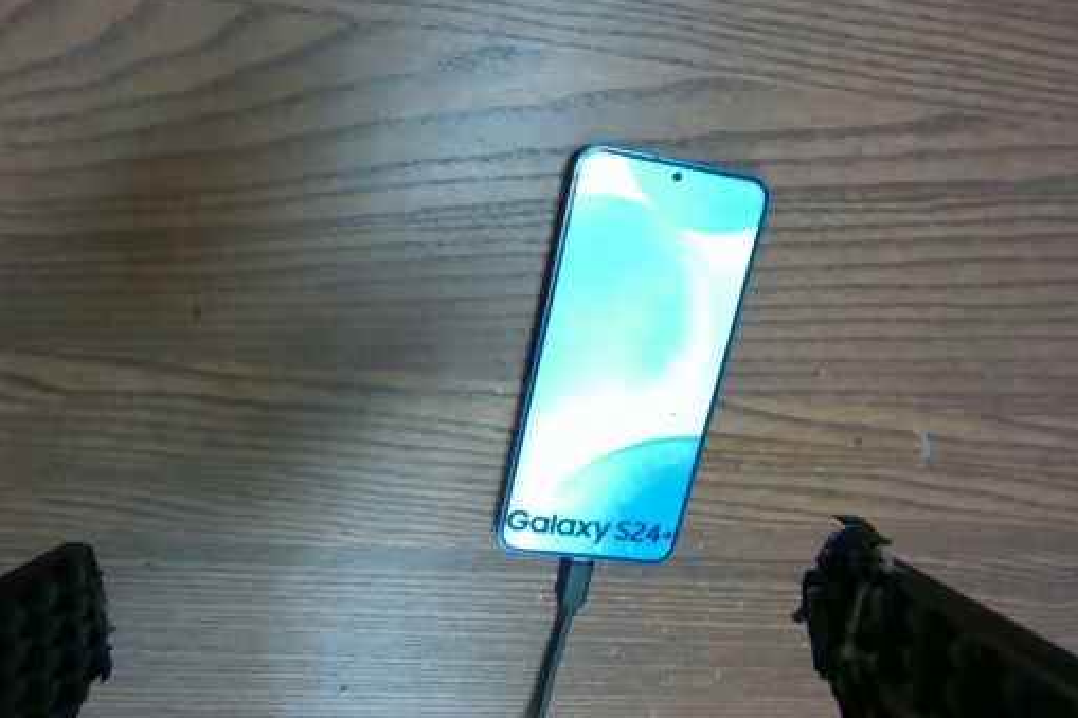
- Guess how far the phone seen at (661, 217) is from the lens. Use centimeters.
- Roughly 24.7 centimeters.
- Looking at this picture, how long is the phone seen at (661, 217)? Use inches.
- Roughly 6.2 inches.
